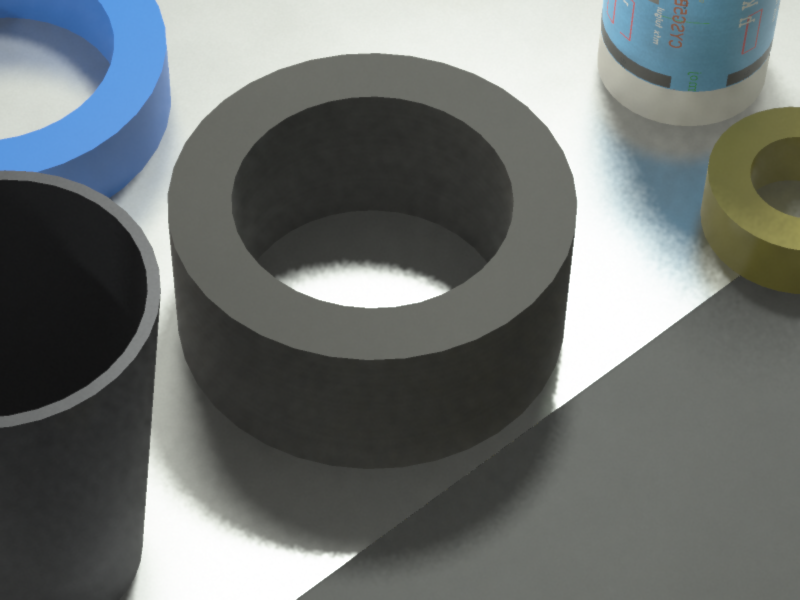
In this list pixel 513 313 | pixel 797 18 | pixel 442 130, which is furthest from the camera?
pixel 797 18

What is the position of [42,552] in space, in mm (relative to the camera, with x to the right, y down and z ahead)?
(-86, 61, 568)

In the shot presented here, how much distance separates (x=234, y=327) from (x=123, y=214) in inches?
2.63

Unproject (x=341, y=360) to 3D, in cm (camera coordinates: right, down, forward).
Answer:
(-1.5, 1.5, 60.4)

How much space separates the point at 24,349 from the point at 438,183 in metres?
0.141

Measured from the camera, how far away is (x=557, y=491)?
63.7cm

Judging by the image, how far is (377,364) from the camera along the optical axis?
0.605m

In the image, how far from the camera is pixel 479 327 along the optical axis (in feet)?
2.002

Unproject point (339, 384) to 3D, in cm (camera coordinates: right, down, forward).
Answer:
(-1.6, 2.2, 61.2)

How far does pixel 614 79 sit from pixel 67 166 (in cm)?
17.0

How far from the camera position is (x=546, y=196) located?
63.9 cm

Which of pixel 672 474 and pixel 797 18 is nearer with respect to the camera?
pixel 672 474

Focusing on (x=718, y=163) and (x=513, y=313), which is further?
(x=718, y=163)

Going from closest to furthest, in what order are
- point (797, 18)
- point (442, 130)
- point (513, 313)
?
point (513, 313) → point (442, 130) → point (797, 18)

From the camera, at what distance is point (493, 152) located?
2.137 feet

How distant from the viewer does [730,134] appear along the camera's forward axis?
69.5cm

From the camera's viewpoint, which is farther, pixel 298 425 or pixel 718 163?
pixel 718 163

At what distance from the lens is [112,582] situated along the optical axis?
0.601 m

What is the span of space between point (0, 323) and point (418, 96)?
0.458ft

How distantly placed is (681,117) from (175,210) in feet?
0.564

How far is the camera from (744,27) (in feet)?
2.280

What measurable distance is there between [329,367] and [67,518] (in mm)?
84

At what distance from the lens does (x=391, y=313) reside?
2.010 feet
